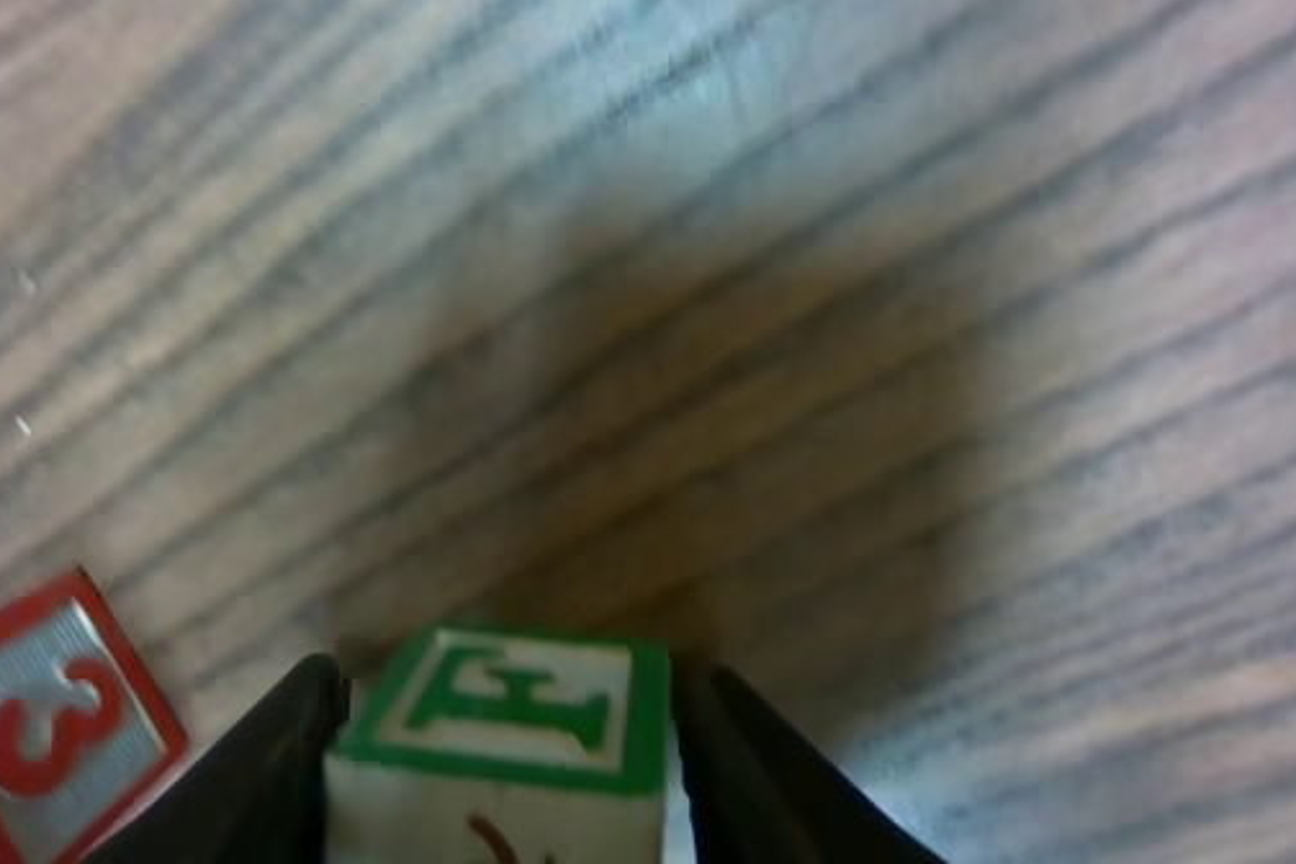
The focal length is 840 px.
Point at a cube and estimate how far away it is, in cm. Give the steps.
Position in the image: (497, 759)
Edge pixels: (335, 744), (664, 744)
Apparent size = 664 − 335 = 329 px
Actual size ≈ 3.0 cm
Distance from the camera = focal length × actual size / apparent size = 840 × 3.0 / 329 = 7.7 cm
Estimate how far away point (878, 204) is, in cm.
8.7
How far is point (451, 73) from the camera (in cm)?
9.2
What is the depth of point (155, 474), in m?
0.105
